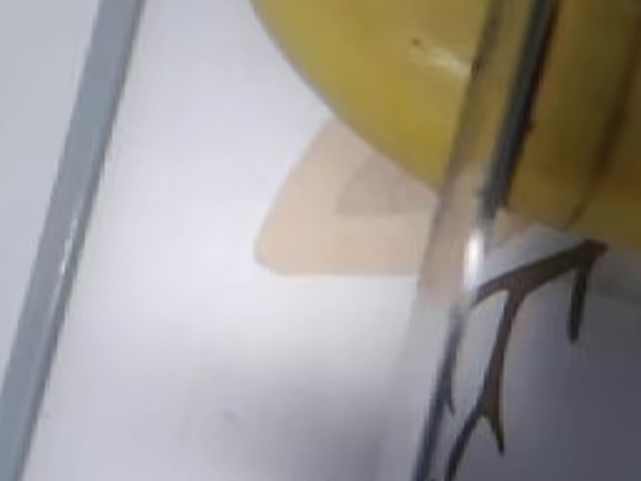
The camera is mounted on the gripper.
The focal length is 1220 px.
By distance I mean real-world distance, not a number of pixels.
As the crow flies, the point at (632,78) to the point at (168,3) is 86 mm.
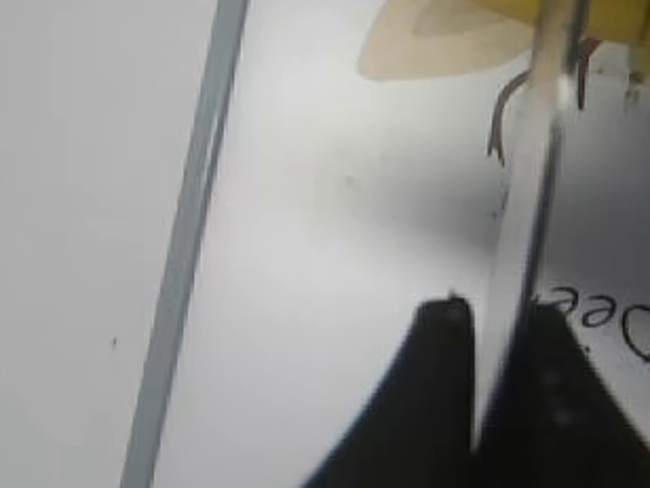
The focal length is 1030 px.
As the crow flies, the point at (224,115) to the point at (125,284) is 52 mm.
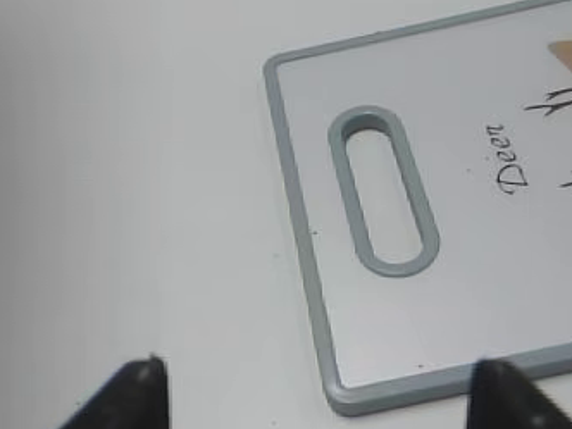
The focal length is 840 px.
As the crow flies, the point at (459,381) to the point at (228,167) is 167 mm.
